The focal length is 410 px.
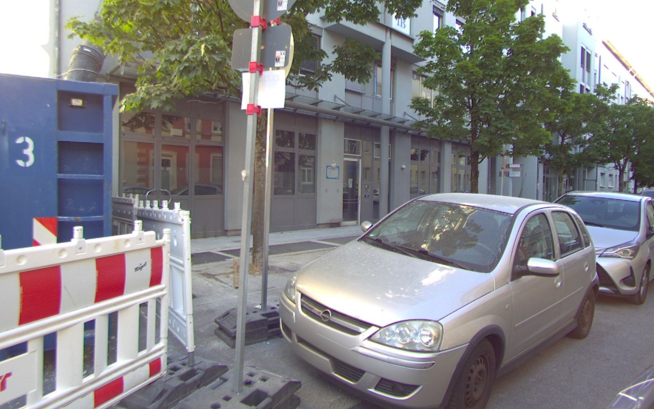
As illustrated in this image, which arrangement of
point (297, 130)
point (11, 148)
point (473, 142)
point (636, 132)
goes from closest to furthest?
1. point (11, 148)
2. point (473, 142)
3. point (297, 130)
4. point (636, 132)

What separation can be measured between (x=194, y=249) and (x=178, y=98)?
143 inches

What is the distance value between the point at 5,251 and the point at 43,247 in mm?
228

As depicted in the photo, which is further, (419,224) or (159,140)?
(159,140)

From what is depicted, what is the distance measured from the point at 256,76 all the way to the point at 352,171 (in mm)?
12188

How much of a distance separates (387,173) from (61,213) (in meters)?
12.1

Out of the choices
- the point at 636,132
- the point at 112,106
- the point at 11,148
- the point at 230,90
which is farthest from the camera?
the point at 636,132

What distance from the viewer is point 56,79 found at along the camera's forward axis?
24.7 feet

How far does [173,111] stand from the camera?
31.4 feet

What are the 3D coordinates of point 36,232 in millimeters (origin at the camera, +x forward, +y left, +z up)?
(2788, 2055, -191)

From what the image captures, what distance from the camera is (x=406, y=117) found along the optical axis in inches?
639

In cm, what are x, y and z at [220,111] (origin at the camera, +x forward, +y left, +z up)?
(1036, 276, 230)

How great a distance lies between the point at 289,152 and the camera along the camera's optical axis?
14.2m

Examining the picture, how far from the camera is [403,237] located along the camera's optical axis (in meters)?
4.20

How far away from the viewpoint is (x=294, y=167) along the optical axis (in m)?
12.5

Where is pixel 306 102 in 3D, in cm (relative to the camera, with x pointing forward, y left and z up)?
(1094, 56, 263)

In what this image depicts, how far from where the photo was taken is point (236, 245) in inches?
357

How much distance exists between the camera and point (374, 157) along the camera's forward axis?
15.2 meters

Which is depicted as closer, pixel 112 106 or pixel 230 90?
pixel 112 106

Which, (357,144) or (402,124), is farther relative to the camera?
(357,144)

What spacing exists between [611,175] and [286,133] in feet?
133

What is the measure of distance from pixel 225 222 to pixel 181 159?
10.6m

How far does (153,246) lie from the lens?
867 cm
